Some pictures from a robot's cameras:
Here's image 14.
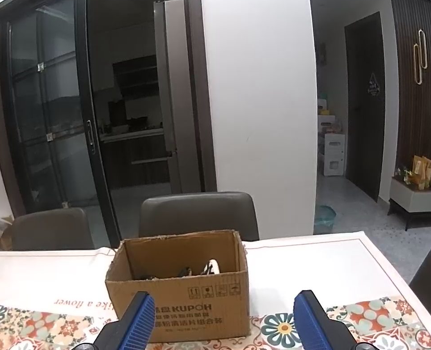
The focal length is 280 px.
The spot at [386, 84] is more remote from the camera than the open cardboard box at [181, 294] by 1.90 m.
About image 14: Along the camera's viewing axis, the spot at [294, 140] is 1.50 m out.
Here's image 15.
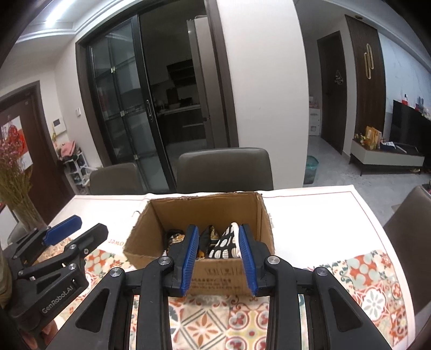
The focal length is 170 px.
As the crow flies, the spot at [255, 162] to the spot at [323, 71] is 3.22 m.
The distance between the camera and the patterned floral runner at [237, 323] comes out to 0.23 m.
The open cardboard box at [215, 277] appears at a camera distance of 0.22 m.
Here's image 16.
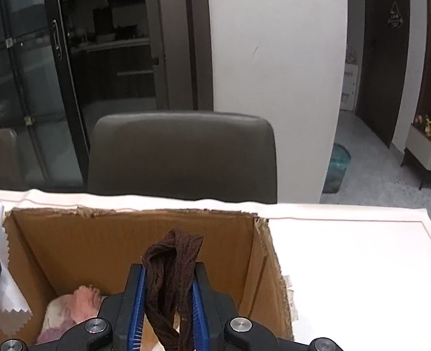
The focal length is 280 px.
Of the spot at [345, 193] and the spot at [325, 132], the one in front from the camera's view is the spot at [325, 132].
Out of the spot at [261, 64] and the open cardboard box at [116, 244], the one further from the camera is the spot at [261, 64].
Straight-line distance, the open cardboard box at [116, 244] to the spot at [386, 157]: 2.62 m.
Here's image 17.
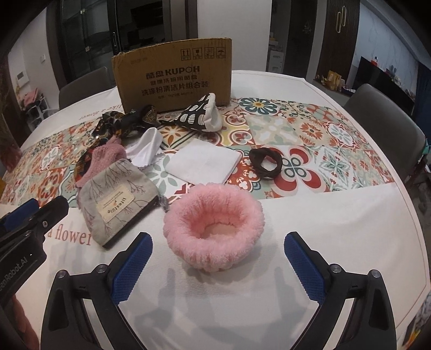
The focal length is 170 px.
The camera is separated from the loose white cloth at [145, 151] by 0.22 m.
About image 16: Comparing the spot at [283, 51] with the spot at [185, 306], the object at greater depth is the spot at [283, 51].
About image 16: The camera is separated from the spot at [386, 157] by 2.23 m.
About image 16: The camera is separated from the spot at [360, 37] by 2.73 m.
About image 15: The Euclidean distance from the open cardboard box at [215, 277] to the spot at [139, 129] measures 1.62 m.
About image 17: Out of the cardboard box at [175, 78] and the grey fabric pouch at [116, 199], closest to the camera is the grey fabric pouch.
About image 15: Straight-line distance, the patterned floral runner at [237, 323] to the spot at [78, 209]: 0.85 m.
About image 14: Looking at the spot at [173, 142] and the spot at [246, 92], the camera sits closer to the spot at [246, 92].
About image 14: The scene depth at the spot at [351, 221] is 2.31 m.
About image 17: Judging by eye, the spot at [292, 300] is 0.12 m from the camera.
